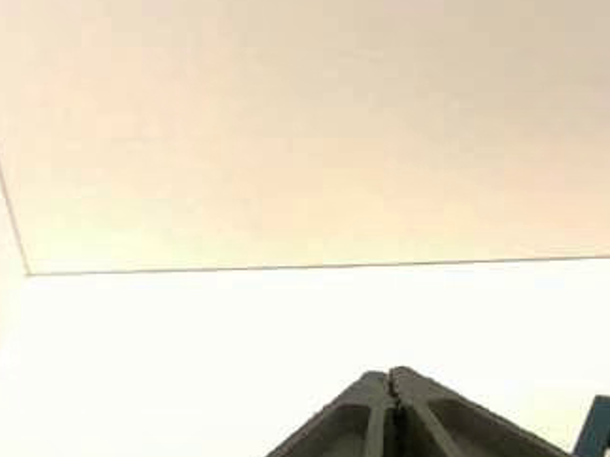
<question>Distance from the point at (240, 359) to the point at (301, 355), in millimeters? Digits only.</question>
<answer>47</answer>
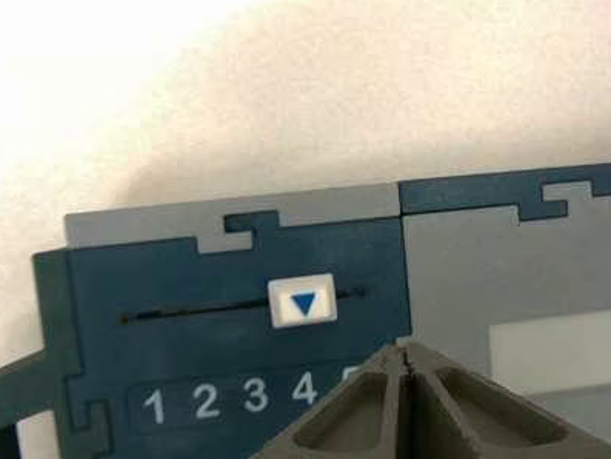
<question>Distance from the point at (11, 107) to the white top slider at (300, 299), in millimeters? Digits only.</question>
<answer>161</answer>
